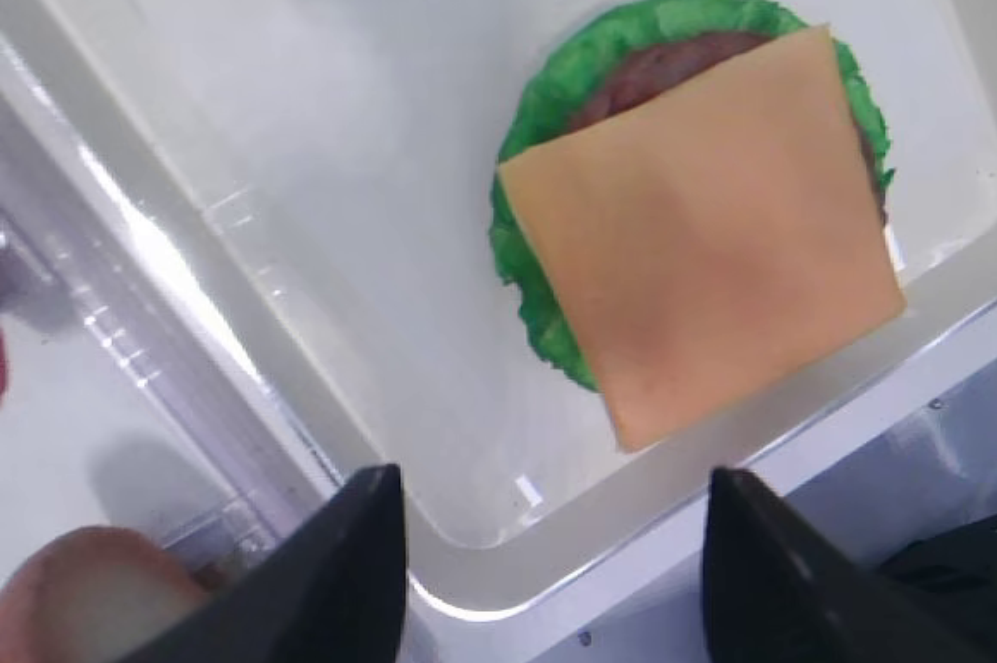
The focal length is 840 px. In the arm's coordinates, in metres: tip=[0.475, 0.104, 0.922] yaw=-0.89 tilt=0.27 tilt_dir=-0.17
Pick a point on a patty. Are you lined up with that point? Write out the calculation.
Patty: pixel (655, 69)
Going straight down, the gripper lands at: (457, 314)
Error right in the picture ≈ 0.046 m
Error up in the picture ≈ 0.067 m
Picture right, in the arm's axes = (cos(yaw), sin(yaw)) = (cos(-0.89), sin(-0.89)) = (0.629, -0.777)
Picture up, in the arm's axes = (-sin(yaw), cos(yaw)) = (0.777, 0.629)
Move = error right * picture right + error up * picture up = 0.046 * (0.629, -0.777) + 0.067 * (0.777, 0.629) = (0.081, 0.006) m
New position = tip + move = (0.475, 0.104) + (0.081, 0.006) = (0.556, 0.110) m
Length of the move = sqrt(0.081^2 + 0.006^2) = 0.081 m
Lined up (within 0.02 m)? 0.081 >= 0.02, so no
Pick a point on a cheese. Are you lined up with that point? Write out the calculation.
Cheese: pixel (705, 232)
Going straight down, the gripper lands at: (457, 314)
Error right in the picture ≈ 0.057 m
Error up in the picture ≈ 0.028 m
Picture right, in the arm's axes = (cos(yaw), sin(yaw)) = (cos(-0.89), sin(-0.89)) = (0.629, -0.777)
Picture up, in the arm's axes = (-sin(yaw), cos(yaw)) = (0.777, 0.629)
Move = error right * picture right + error up * picture up = 0.057 * (0.629, -0.777) + 0.028 * (0.777, 0.629) = (0.058, -0.027) m
New position = tip + move = (0.475, 0.104) + (0.058, -0.027) = (0.533, 0.077) m
Length of the move = sqrt(0.058^2 + (-0.027)^2) = 0.064 m
Lined up (within 0.02 m)? 0.064 >= 0.02, so no
